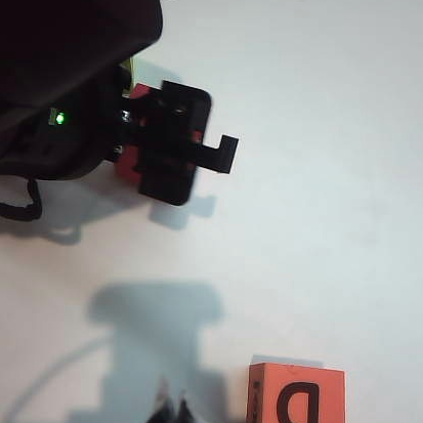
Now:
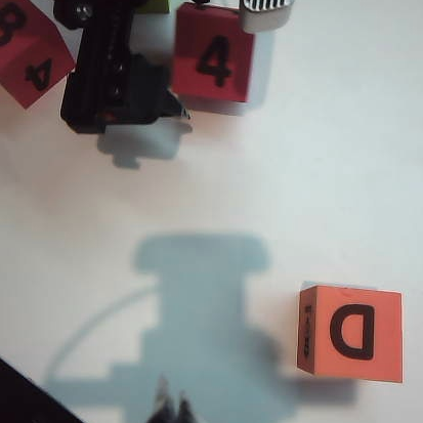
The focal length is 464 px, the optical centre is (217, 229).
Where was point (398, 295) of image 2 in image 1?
[342, 373]
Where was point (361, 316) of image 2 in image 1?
[306, 395]
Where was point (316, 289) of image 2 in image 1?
[265, 366]
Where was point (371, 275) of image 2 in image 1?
[318, 349]
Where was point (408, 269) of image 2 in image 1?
[352, 345]
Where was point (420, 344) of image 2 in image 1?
[363, 420]
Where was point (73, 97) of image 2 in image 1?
moved
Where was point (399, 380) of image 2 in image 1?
out of view
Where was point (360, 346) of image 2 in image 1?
out of view
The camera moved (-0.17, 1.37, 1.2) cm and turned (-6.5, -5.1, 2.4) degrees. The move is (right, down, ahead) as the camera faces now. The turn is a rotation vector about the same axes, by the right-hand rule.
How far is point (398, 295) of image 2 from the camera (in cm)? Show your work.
In image 1: (342, 373)
Lens distortion: small
With the camera's turn undone = (342, 373) rotated by (6.5, 5.1, -2.4) degrees = (388, 314)
Shift in y = 314 - 295 = 19 px
Pixels from centre = 314 - 229 = 85 px
Depth = (focal length × move down - pixels from centre × move ahead) / shift = (464 × 1.37 - 85 × 1.2) / 19 = (635.68 - 102) / 19 = 533.68 / 19 = 28.1 cm
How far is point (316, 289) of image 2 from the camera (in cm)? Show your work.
In image 1: (265, 366)
Lens distortion: small
With the camera's turn undone = (265, 366) rotated by (6.5, 5.1, -2.4) degrees = (310, 309)
Shift in y = 309 - 289 = 20 px
Pixels from centre = 309 - 229 = 80 px
Depth = (focal length × move down - pixels from centre × move ahead) / shift = (464 × 1.37 - 80 × 1.2) / 20 = (635.68 - 96) / 20 = 539.68 / 20 = 27.0 cm
